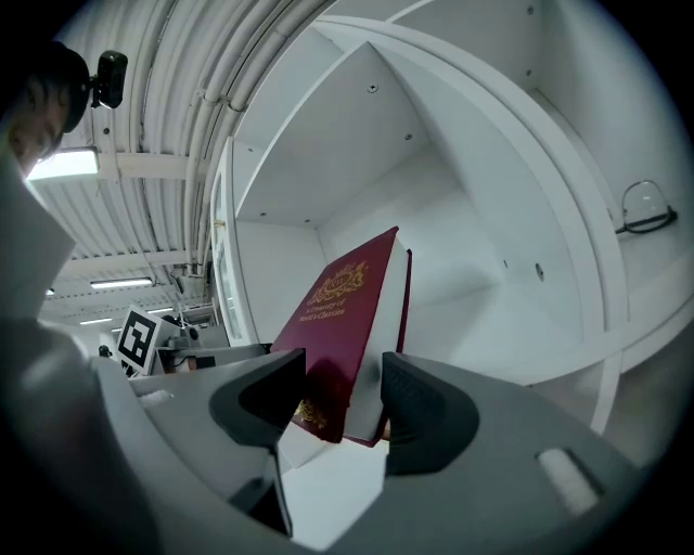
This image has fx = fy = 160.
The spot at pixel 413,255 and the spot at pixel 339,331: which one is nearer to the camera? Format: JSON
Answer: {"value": "spot at pixel 339,331"}
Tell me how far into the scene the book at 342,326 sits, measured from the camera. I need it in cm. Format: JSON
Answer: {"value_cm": 10.7}
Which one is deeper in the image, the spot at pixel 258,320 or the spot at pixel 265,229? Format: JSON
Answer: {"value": "spot at pixel 265,229"}
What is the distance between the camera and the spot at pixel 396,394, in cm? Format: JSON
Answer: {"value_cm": 7.0}
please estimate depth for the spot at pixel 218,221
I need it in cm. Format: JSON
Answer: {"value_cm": 30.5}
